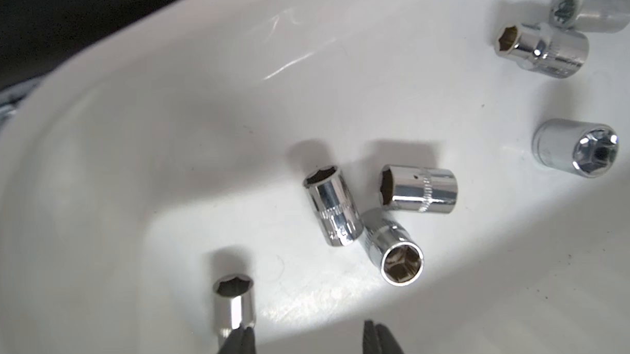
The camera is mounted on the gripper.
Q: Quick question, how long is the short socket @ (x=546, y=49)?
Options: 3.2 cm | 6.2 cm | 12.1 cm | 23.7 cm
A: 3.2 cm
